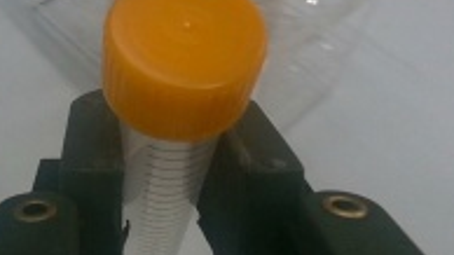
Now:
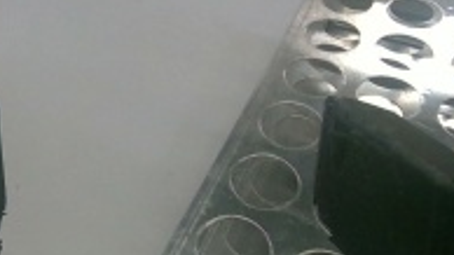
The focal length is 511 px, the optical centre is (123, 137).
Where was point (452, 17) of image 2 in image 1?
out of view
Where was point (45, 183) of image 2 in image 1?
out of view
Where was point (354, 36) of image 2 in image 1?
out of view
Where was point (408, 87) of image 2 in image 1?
out of view
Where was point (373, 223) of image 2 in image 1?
on the gripper
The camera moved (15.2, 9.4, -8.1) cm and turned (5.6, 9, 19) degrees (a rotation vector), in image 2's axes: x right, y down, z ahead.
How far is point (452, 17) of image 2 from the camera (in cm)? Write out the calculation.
In image 1: out of view, so can't triangulate
Estimated depth: about 18.2 cm
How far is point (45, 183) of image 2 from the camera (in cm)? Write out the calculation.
In image 1: out of view, so can't triangulate
Estimated depth: about 23.9 cm
